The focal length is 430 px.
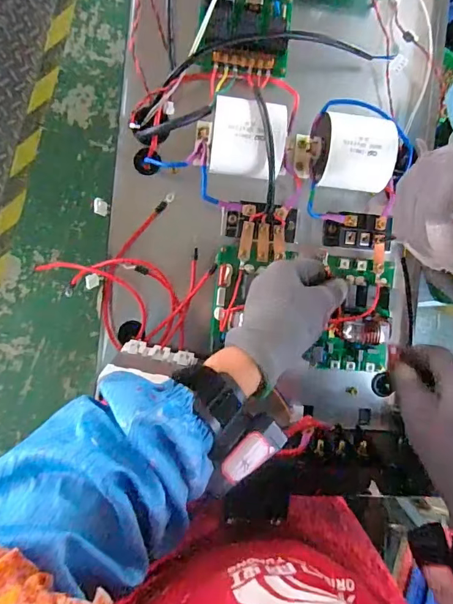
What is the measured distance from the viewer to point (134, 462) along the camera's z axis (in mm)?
273

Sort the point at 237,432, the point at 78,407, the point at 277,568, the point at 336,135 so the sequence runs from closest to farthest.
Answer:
the point at 277,568
the point at 78,407
the point at 237,432
the point at 336,135

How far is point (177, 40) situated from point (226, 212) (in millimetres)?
214

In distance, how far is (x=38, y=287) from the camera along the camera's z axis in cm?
113.9

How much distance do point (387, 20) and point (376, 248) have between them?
0.892 ft

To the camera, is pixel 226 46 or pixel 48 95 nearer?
pixel 226 46

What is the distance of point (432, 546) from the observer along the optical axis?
0.35 m

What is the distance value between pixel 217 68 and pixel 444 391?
38.6 centimetres

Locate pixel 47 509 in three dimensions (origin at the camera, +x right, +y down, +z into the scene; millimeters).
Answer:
(-98, 114, 260)

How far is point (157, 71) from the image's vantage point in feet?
1.58

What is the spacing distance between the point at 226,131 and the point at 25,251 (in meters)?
0.87

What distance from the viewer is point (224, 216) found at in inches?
19.28

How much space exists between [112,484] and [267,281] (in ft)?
0.64

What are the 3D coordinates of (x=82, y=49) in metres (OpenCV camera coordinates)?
(-0.369, -0.651, 1.084)

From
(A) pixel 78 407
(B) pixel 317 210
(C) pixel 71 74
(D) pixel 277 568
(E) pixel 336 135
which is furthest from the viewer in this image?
(C) pixel 71 74

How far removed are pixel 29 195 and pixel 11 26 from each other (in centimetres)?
42.6

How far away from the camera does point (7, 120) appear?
1081mm

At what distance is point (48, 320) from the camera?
115.1 cm

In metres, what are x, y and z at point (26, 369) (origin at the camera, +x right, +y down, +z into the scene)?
(-0.508, 0.168, 1.167)

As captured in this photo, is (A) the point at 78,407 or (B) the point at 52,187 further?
(B) the point at 52,187

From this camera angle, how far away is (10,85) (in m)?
1.07

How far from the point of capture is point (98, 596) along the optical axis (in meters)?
0.25

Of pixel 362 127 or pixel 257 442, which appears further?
pixel 362 127
